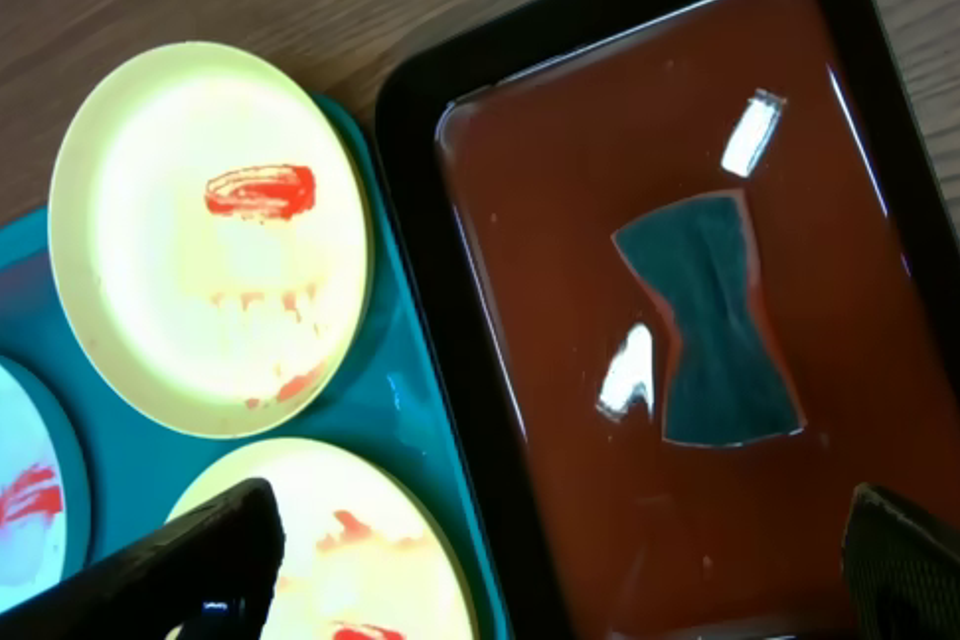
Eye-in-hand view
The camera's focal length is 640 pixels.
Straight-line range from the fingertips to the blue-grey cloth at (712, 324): 6 in.
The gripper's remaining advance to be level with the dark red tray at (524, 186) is 8 in.
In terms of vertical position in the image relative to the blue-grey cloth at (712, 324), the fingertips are further down.
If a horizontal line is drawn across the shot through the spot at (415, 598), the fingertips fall above it.
